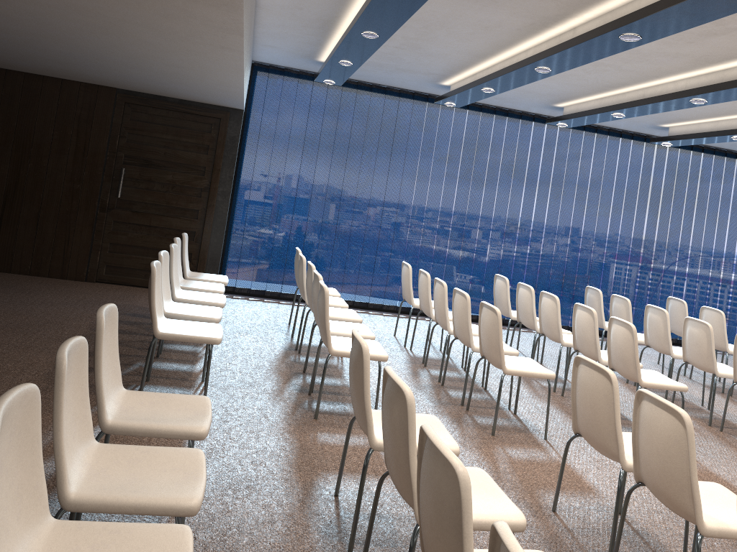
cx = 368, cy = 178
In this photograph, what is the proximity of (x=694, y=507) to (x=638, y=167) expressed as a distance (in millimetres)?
7827

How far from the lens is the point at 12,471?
170 centimetres

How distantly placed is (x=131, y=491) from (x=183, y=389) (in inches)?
99.1

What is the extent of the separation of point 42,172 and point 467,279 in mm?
5798

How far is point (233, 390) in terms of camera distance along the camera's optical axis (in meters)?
4.64

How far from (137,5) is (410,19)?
100 inches

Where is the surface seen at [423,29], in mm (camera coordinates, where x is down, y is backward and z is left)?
(-1365, -5776, -504)

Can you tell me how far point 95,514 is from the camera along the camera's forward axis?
2.75m

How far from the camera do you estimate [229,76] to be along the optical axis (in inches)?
226

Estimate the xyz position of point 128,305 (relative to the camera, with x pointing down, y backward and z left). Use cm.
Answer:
(139, -690, 263)

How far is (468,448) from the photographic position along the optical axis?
13.7 feet

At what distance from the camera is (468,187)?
29.9ft

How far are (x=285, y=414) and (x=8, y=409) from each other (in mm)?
2905

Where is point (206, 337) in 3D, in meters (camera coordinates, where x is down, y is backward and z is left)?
(1.06, -4.21, 1.08)

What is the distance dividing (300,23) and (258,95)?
8.17 ft

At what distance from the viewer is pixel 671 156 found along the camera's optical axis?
9.71 meters

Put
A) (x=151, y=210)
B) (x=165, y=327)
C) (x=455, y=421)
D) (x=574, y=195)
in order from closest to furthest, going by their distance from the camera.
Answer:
(x=165, y=327) → (x=455, y=421) → (x=151, y=210) → (x=574, y=195)

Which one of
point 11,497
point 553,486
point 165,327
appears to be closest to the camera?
point 11,497

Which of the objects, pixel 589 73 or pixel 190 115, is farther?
pixel 190 115

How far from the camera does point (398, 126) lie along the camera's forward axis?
29.1 feet

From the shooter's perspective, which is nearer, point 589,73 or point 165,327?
point 165,327

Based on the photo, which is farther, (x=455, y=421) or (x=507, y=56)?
(x=507, y=56)

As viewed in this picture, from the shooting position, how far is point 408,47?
649 centimetres
